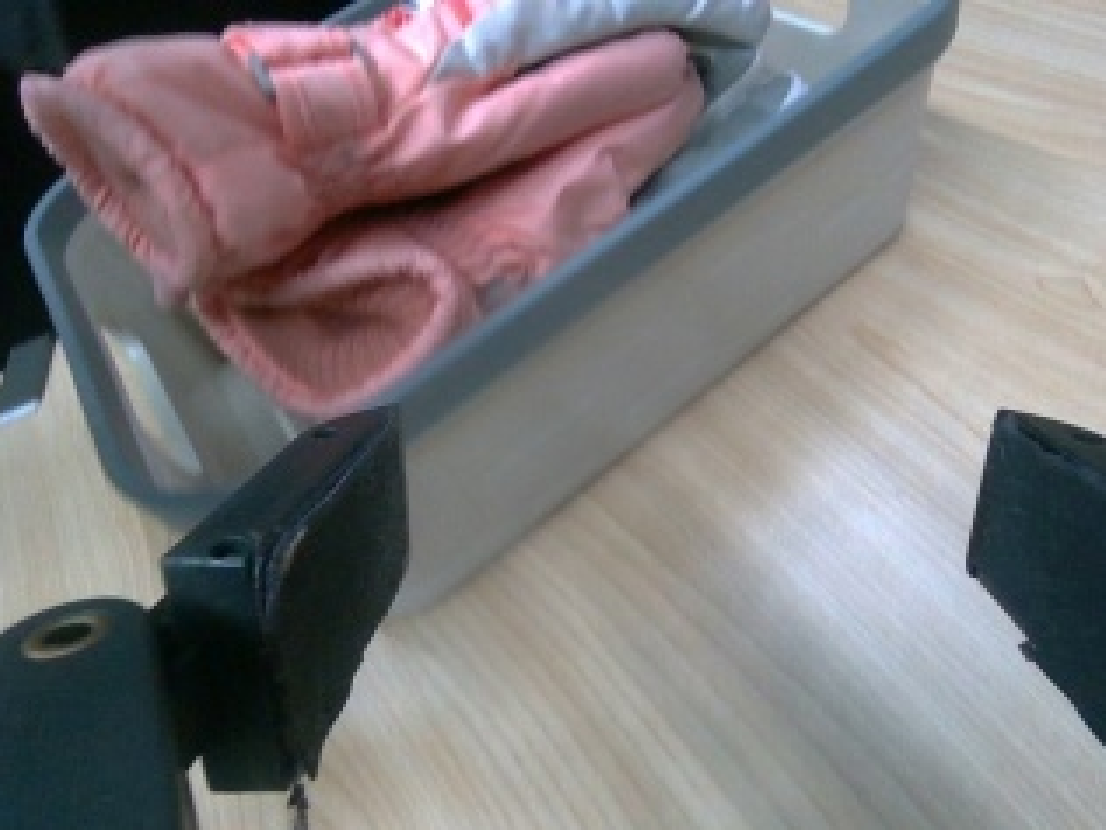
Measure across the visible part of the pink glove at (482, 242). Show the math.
Real span: about 14.3 cm
Endpoints: (243, 369), (689, 134)
Apparent span = sqrt((689 - 243)^2 + (369 - 134)^2) = 504 px
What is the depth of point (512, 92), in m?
0.193
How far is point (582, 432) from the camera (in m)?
0.222
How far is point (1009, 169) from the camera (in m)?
0.286
